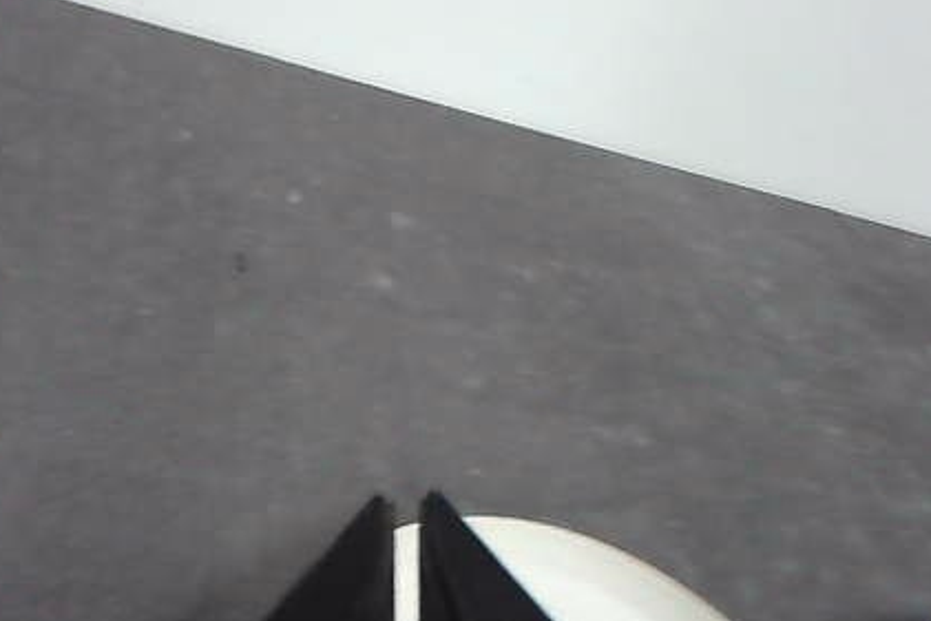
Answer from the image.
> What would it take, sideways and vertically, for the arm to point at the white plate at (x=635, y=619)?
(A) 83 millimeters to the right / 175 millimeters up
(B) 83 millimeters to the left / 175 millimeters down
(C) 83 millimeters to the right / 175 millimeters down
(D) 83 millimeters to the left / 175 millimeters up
(C)
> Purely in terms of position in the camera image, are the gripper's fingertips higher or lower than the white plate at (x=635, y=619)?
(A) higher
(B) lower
(A)
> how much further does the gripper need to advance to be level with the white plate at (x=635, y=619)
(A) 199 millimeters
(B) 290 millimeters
(A)
